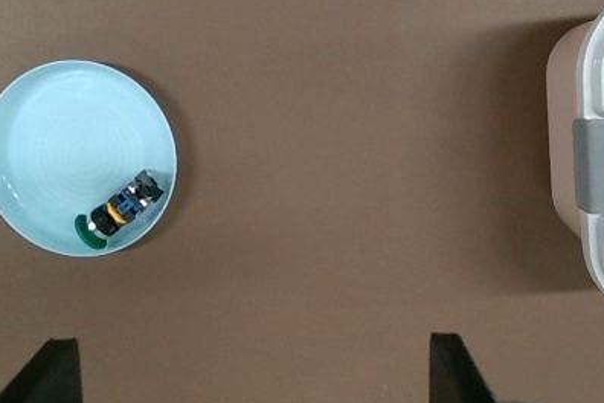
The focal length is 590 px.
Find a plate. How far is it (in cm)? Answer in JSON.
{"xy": [72, 130], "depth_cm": 56.1}
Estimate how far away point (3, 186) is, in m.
0.56
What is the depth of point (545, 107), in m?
0.54
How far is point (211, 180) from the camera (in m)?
0.56
